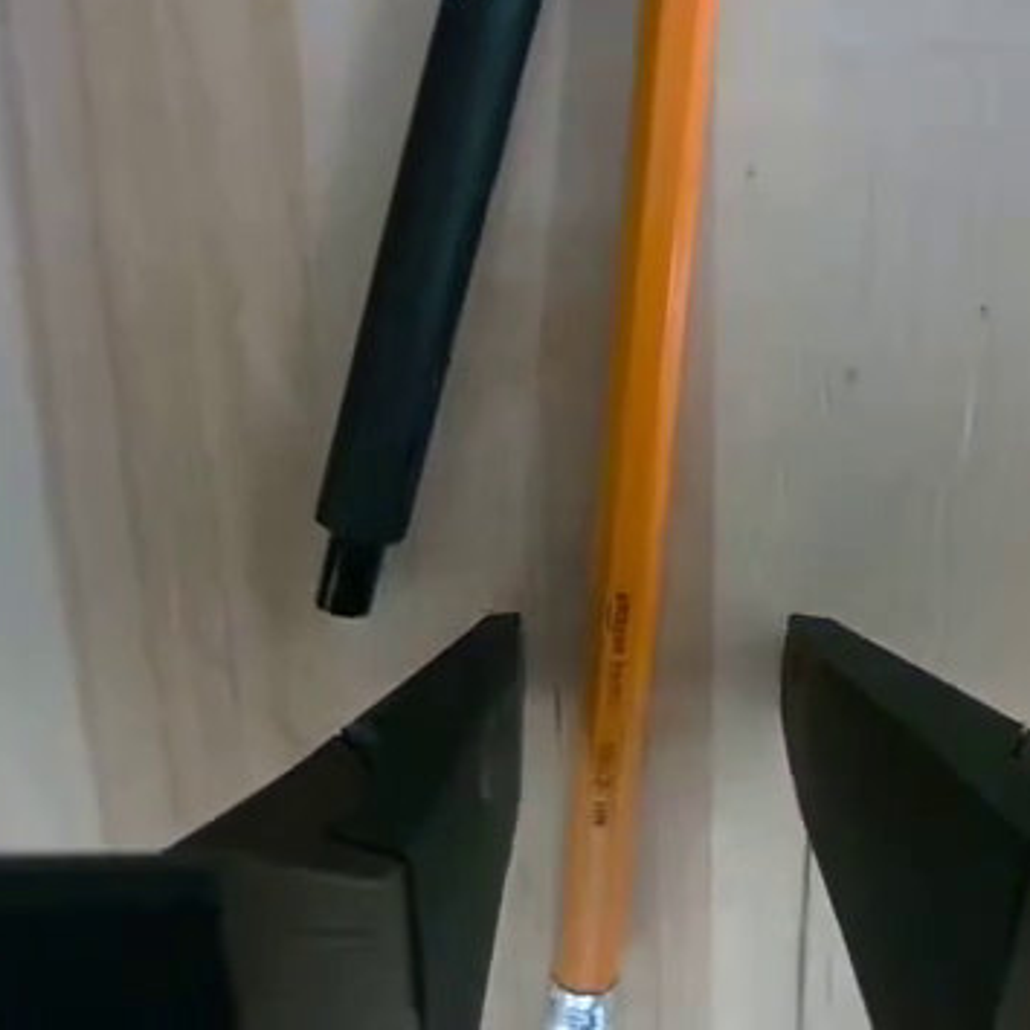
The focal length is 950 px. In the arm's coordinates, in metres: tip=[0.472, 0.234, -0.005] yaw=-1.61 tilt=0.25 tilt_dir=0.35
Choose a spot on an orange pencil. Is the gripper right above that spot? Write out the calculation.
Orange pencil: at (660, 207)
Spot straight below the gripper: (670, 658)
Error right in the image: about -0.002 m
Error up in the image: about 0.049 m
Image right, in the arm's axes = (cos(yaw), sin(yaw)) = (cos(-1.61), sin(-1.61)) = (-0.039, -0.999)
Image up, in the arm's axes = (-sin(yaw), cos(yaw)) = (0.999, -0.039)
Move = error right * image right + error up * image up = -0.002 * (-0.039, -0.999) + 0.049 * (0.999, -0.039) = (0.049, 0.000) m
Goal = tip + move = (0.472, 0.234) + (0.049, 0.000) = (0.521, 0.234) m
Distance to move = sqrt(0.049^2 + 0.000^2) = 0.049 m
Lined up (within 0.02 m)? 0.049 >= 0.02, so no
